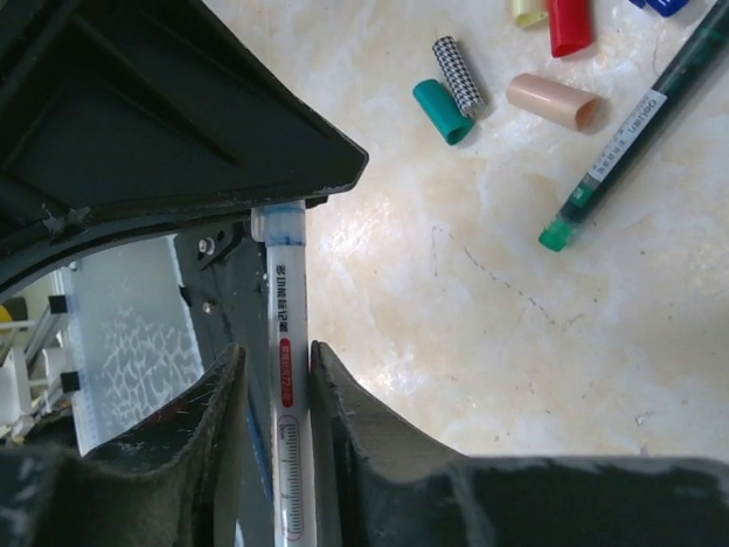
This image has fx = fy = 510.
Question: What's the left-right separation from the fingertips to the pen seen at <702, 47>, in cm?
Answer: right by 12

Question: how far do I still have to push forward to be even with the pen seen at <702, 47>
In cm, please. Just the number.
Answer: 7

